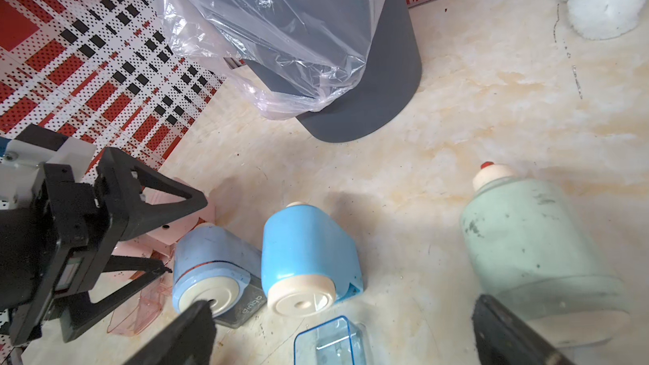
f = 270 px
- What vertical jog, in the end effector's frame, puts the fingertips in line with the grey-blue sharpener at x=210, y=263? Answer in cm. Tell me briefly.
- Go 9.0 centimeters down.
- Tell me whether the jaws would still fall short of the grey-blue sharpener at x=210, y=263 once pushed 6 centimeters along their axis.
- Yep
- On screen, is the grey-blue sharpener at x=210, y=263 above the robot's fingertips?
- Yep.
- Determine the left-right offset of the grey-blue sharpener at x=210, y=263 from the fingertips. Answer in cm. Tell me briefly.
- 11.6 centimeters left, approximately.
